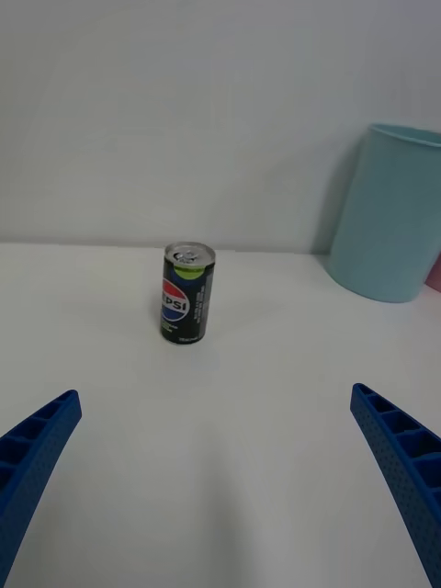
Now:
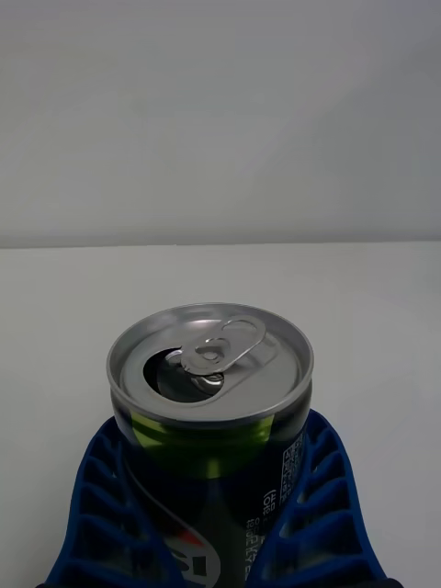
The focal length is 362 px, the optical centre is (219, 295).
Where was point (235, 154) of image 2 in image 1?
[193, 206]
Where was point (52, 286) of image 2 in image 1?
[98, 264]
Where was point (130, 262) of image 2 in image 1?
[136, 256]
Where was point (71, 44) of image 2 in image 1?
[123, 153]
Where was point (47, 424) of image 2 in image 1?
[116, 308]
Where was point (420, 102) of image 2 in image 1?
[277, 189]
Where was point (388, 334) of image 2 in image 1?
[262, 288]
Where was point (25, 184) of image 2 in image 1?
[84, 213]
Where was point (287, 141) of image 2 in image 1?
[218, 201]
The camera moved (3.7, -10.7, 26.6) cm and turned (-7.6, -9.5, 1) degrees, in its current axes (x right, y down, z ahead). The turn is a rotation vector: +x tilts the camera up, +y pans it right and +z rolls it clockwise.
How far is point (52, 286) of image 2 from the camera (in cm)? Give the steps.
Match in image 1: (98, 264)
Lens distortion: small
Corrected for the turn = (98, 264) rotated by (7.6, 9.5, -1) degrees = (159, 219)
Shift in x = 159 − 52 = 107 px
Pixels from centre = 159 − 219 = -60 px
Depth = (focal length × move right − pixels from centre × move ahead) / shift = (362 × 3.7 − (-60) × 26.6) / 107 = (1339.4 − (-1596)) / 107 = 2935.4 / 107 = 27.4 cm
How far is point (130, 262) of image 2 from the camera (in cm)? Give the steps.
Match in image 1: (136, 256)
Lens distortion: small
Corrected for the turn = (136, 256) rotated by (7.6, 9.5, -1) degrees = (195, 209)
Shift in x = 195 − 130 = 65 px
Pixels from centre = 195 − 219 = -24 px
Depth = (focal length × move right − pixels from centre × move ahead) / shift = (362 × 3.7 − (-24) × 26.6) / 65 = (1339.4 − (-638.4)) / 65 = 1977.8 / 65 = 30.4 cm
